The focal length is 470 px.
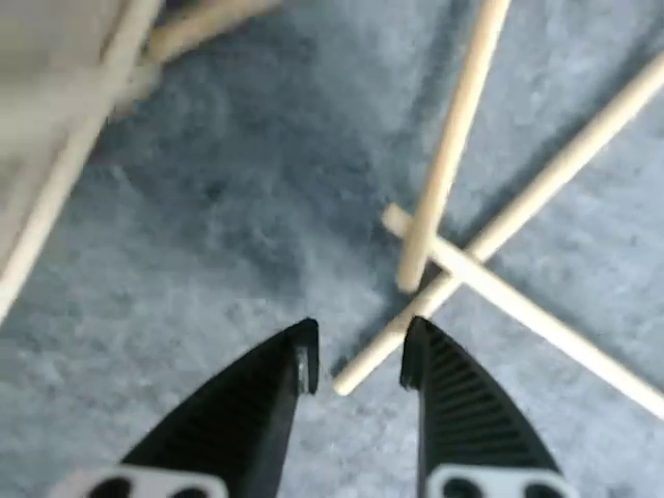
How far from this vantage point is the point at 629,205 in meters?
0.144

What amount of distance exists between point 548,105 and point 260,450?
0.390ft

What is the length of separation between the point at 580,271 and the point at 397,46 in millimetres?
89

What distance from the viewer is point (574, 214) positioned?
14.3 centimetres

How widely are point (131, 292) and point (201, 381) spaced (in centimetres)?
3.6

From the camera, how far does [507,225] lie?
14.2 cm

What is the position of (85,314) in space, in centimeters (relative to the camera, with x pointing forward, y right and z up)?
(14.6, -8.0, -2.0)

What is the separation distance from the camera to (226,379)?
0.102 meters

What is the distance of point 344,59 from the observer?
132 millimetres

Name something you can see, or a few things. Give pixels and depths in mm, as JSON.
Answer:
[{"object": "loose chopstick", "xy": [541, 194], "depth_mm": 141}]

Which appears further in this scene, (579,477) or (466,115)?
(579,477)

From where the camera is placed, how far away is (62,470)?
0.159 meters

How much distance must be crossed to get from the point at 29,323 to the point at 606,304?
183 mm

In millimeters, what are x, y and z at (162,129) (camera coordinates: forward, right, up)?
(134, -52, 34)

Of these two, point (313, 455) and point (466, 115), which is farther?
point (313, 455)

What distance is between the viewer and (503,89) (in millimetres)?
134

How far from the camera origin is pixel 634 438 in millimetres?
163
